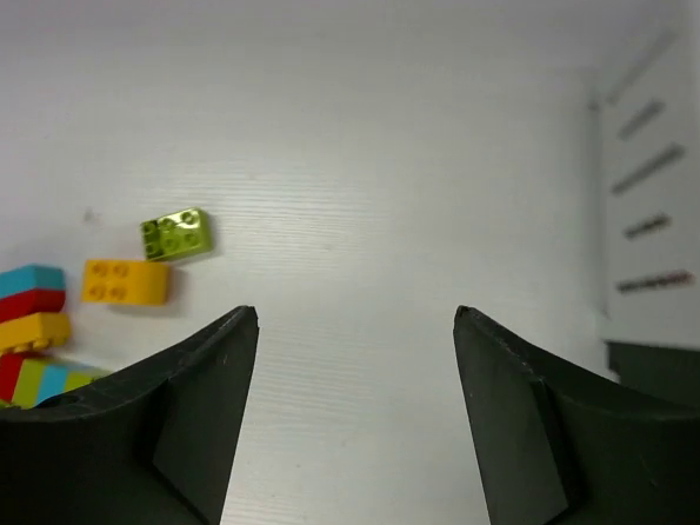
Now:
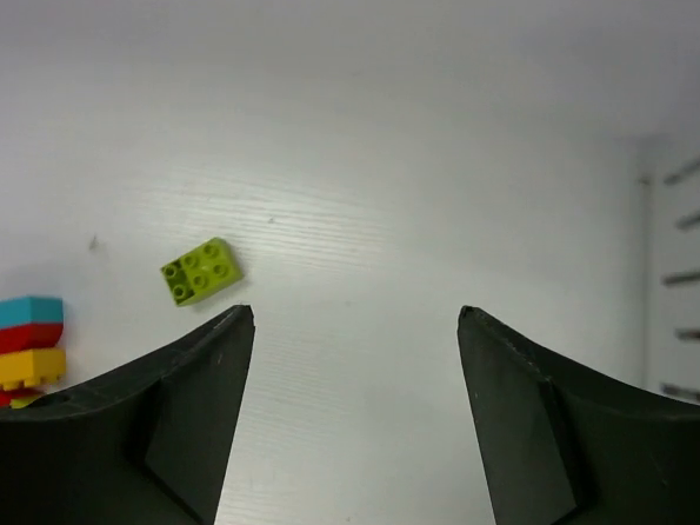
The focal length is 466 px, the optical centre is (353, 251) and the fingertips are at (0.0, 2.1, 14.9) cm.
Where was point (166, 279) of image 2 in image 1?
[143, 235]
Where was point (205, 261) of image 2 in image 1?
[181, 226]
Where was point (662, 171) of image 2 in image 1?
[606, 92]
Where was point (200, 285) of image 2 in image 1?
[171, 247]
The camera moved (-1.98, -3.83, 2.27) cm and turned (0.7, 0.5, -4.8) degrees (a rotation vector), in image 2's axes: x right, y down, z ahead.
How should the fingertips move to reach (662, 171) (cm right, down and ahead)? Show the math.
Same point in image 1: (606, 92)
Lens distortion: small
Without the rotation = (606, 92) rotated by (-0.7, -0.5, 4.8) degrees = (612, 120)
Shift in y = 120 - 171 = -51 px
Pixels from centre = 120 - 251 = -131 px
Depth = (focal length * move down - pixels from centre * move ahead) / shift = (466 * (-3.83) - (-131) * 2.27) / (-51) = (-1784.78 - (-297.37)) / (-51) = -1487.41 / (-51) = 29.2 cm
Right of the camera ~ 19.7 cm
Down from the camera ~ -5.1 cm
Offset = (right, down, depth) - fingertips = (19.7, -5.1, 29.2) - (0.0, 2.1, 14.9) = (19.7, -7.2, 14.3) cm
Would closing now pinch that exact spot? no
